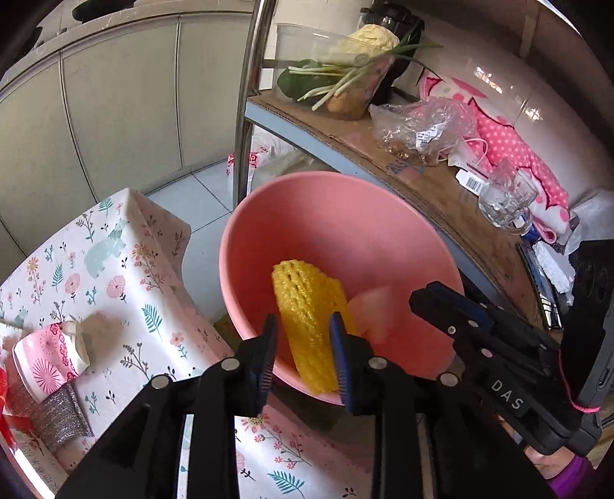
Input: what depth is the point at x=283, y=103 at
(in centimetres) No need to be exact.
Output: 35 centimetres
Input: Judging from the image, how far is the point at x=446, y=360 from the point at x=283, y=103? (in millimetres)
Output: 434 millimetres
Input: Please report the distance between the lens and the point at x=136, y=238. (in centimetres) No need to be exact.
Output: 18 centimetres
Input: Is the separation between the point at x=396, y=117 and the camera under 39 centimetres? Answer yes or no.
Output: yes
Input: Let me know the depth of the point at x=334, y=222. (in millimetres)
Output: 292 millimetres
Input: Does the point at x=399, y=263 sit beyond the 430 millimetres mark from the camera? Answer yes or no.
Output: no
